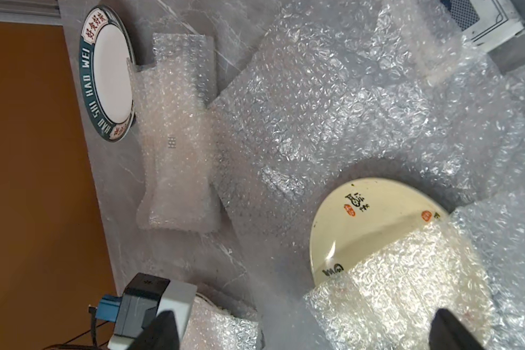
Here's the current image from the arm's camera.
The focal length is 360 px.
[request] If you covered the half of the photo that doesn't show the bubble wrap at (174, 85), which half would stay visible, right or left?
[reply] Left.
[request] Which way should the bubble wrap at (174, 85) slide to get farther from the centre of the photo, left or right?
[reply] Left.
